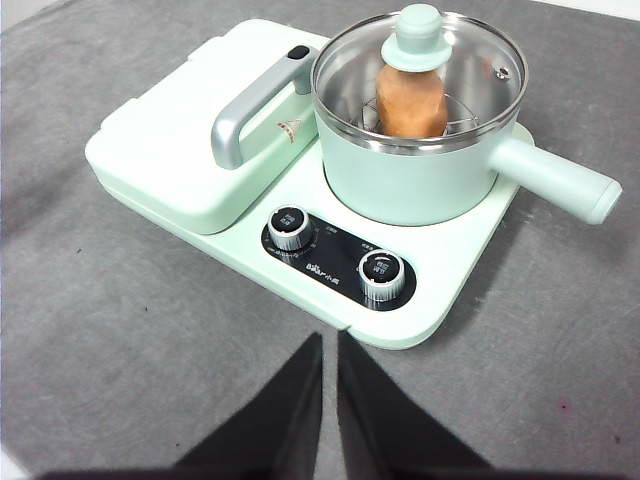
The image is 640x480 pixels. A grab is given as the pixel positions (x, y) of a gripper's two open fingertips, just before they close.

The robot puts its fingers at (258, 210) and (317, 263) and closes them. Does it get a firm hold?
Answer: Yes

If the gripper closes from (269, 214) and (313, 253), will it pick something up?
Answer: Yes

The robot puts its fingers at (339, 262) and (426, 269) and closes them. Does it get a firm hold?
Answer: Yes

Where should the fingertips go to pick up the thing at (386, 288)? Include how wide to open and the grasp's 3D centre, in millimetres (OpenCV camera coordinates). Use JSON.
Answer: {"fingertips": [[344, 277], [419, 279]], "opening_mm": 55, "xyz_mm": [40, 30, 334]}

